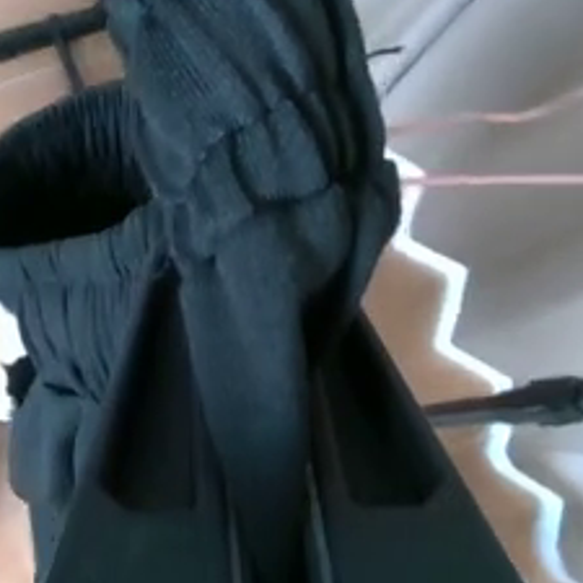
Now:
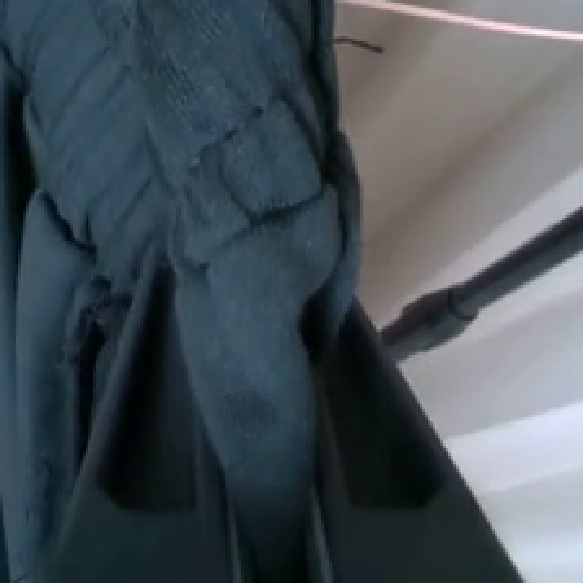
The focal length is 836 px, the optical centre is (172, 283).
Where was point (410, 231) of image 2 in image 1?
out of view
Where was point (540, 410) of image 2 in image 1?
out of view
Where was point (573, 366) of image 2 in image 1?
out of view
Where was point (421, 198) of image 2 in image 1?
out of view
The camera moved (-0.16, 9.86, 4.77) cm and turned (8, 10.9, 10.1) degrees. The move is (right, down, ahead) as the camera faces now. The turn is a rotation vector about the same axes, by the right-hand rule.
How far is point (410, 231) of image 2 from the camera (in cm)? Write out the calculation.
Same point in image 1: out of view, so can't triangulate
Depth by eye: about 123.0 cm
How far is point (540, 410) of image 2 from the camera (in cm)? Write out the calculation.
Same point in image 1: out of view, so can't triangulate
Depth by eye: about 120.3 cm
